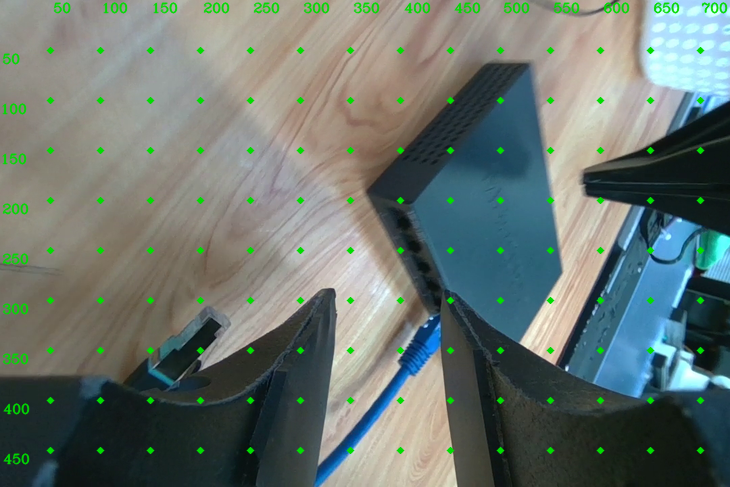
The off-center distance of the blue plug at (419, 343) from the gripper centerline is 0.015 m right.
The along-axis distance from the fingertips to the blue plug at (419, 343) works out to 0.022 m.
